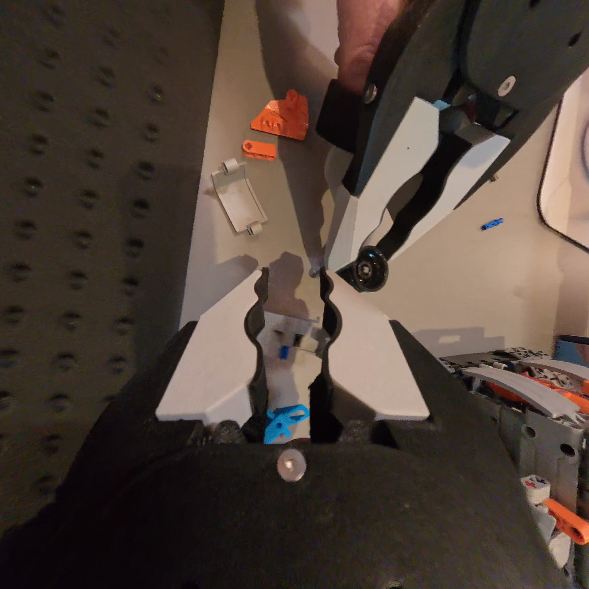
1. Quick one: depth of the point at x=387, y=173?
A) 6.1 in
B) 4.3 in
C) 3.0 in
B
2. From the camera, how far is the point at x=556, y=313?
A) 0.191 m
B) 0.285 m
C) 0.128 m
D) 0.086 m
B
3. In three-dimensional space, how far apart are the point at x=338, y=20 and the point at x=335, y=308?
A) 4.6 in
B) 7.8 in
A
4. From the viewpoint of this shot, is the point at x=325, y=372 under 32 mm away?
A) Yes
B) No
B
